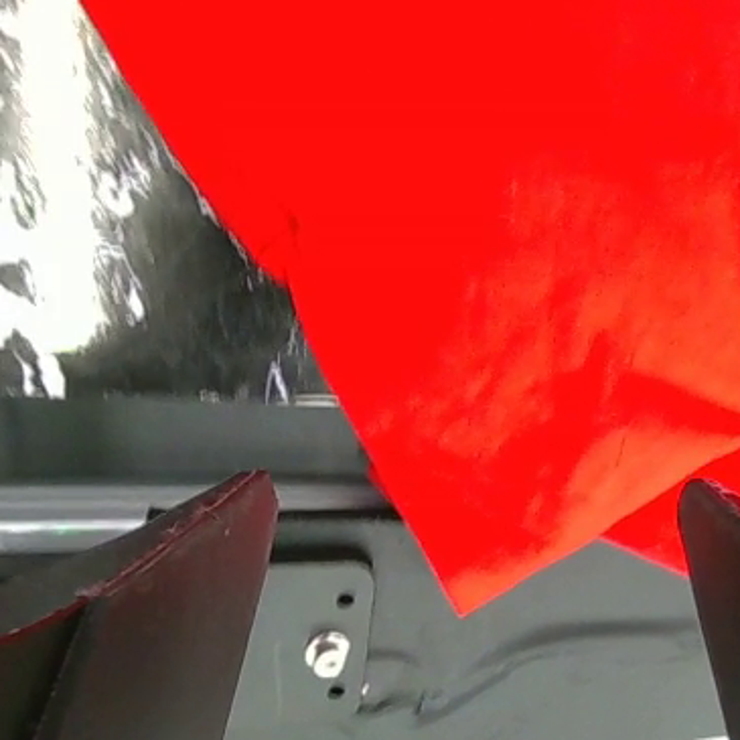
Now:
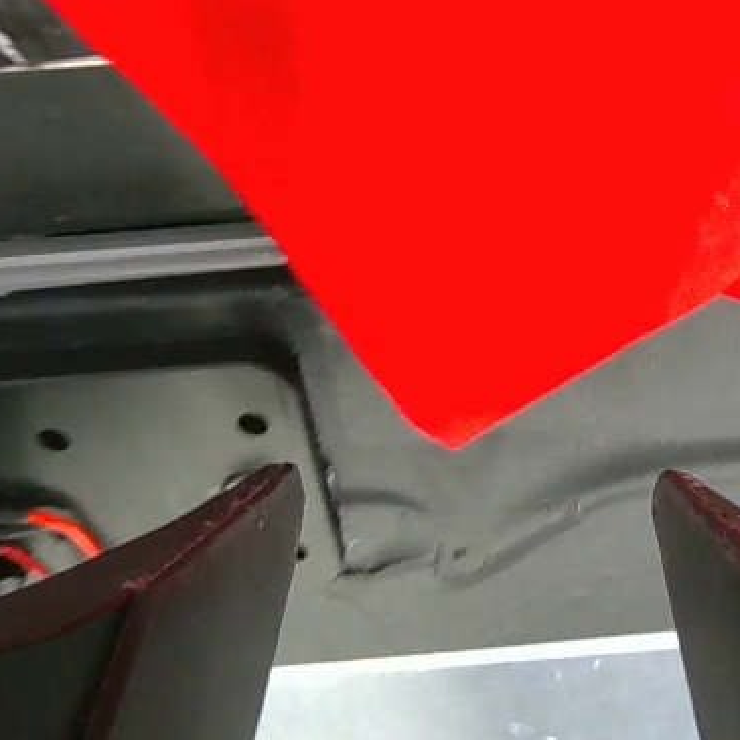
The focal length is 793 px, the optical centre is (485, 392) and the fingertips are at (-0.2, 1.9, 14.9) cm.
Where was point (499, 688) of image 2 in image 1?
out of view
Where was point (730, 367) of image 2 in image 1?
[605, 578]
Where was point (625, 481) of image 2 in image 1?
[543, 645]
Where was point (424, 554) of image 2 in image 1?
[412, 696]
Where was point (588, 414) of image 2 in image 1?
[524, 605]
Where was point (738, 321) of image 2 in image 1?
[608, 552]
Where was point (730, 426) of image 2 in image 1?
[603, 613]
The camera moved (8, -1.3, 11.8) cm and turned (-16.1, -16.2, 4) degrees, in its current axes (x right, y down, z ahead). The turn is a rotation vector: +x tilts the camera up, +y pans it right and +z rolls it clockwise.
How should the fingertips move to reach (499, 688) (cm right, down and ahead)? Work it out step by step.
Match in image 1: out of view, so can't triangulate
Depth ~ 23.9 cm
Right of the camera = (x - centre x) * depth / focal length = (499 - 485) * 23.9 / 793 = 0.4 cm
Down from the camera = (y - centre y) * depth / focal length = (688 - 392) * 23.9 / 793 = 8.9 cm
From the fingertips = (right, down, depth) - fingertips = (0.4, 8.9, 23.9) - (-0.2, 1.9, 14.9) = (0.6, 7.0, 9.0) cm
Would the fingertips close on that exact spot? no
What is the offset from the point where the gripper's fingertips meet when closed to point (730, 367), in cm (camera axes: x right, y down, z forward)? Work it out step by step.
Match in image 1: (605, 578)
Lens distortion: small
Without the rotation = (605, 578) rotated by (16.1, 16.2, -4) degrees = (852, 339)
Shift in x = 852 - 730 = 122 px
Pixels from centre = 852 - 485 = 367 px
Depth = (focal length * move right - pixels from centre * move ahead) / shift = (793 * 8 - 367 * 11.8) / 122 = (6344 - 4330.6) / 122 = 2013.4 / 122 = 16.5 cm
Right of the camera = (x - centre x) * depth / focal length = (730 - 485) * 16.5 / 793 = 5.1 cm
Down from the camera = (y - centre y) * depth / focal length = (367 - 392) * 16.5 / 793 = -0.5 cm
From the fingertips = (right, down, depth) - fingertips = (5.1, -0.5, 16.5) - (-0.2, 1.9, 14.9) = (5.3, -2.4, 1.6) cm
Would the fingertips close on that exact spot? no
